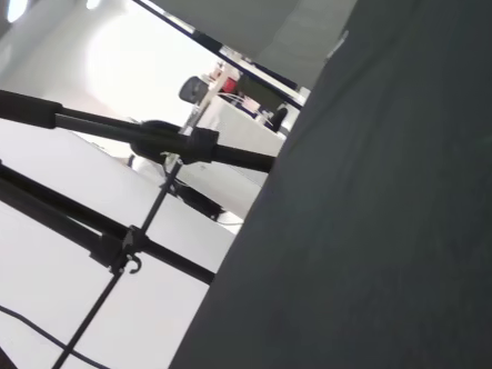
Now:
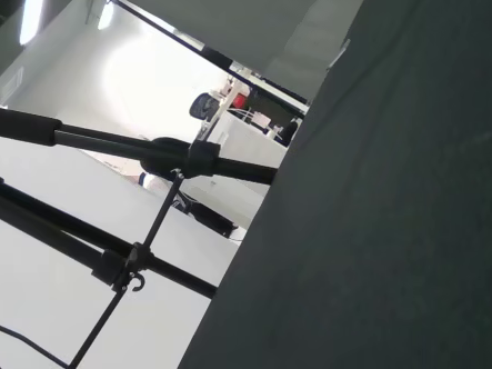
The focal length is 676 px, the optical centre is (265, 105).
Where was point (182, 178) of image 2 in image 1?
[181, 164]
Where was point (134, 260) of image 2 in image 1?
[131, 243]
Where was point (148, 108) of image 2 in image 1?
[136, 89]
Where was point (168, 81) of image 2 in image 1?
[157, 63]
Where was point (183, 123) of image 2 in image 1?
[171, 106]
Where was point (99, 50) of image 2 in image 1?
[88, 30]
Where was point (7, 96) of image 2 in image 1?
out of view
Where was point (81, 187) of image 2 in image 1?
[71, 167]
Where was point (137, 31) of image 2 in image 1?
[126, 12]
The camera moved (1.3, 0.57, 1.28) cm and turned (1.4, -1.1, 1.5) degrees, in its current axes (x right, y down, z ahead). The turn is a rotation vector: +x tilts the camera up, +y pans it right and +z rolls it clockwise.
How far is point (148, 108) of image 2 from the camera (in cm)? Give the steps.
In image 1: (136, 89)
Lens distortion: small
Without the rotation = (136, 89) rotated by (-1.4, 1.1, -1.5) degrees = (149, 109)
Disparity in x = 149 - 148 = 1 px, too small to triangulate
Depth by eye ≈ 728.4 cm
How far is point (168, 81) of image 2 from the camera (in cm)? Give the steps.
In image 1: (157, 63)
Lens distortion: small
Without the rotation = (157, 63) rotated by (-1.4, 1.1, -1.5) degrees = (170, 82)
Disparity in x = 170 - 168 = 2 px, too small to triangulate
Depth by eye ≈ 731.5 cm
